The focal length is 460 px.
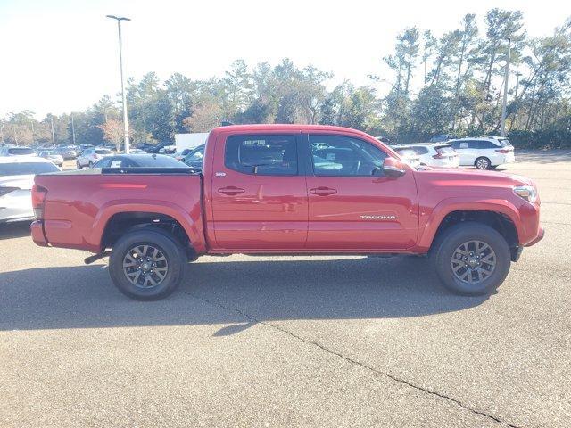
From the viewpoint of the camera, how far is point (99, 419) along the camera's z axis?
3.06 metres

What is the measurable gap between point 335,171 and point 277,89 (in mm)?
60045

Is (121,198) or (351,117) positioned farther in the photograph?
(351,117)

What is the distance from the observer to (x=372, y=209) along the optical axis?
5.11m

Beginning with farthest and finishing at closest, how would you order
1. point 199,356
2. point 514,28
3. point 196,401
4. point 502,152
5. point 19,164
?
point 514,28
point 502,152
point 19,164
point 199,356
point 196,401

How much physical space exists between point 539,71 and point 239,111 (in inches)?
1612

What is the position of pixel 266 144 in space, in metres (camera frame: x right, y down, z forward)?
(-0.22, -0.80, 5.28)

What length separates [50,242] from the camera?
5.32 metres

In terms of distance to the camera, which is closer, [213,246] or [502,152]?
[213,246]

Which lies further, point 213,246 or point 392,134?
point 392,134

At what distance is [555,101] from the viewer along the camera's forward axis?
4375 centimetres

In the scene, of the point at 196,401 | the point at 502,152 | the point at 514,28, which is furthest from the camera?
the point at 514,28

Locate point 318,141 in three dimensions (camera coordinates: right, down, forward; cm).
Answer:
(37, -83, 527)

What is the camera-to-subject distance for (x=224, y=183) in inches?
201

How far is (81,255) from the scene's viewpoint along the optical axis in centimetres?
752

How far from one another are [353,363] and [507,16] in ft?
173

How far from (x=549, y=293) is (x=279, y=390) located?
3583 millimetres

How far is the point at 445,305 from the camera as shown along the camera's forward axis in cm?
499

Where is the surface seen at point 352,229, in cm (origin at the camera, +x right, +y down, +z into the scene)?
(75, 17, 514)

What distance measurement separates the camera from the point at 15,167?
909 centimetres

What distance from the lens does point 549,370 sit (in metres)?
3.57

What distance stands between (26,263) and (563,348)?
23.1 ft

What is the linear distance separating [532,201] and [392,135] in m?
48.1
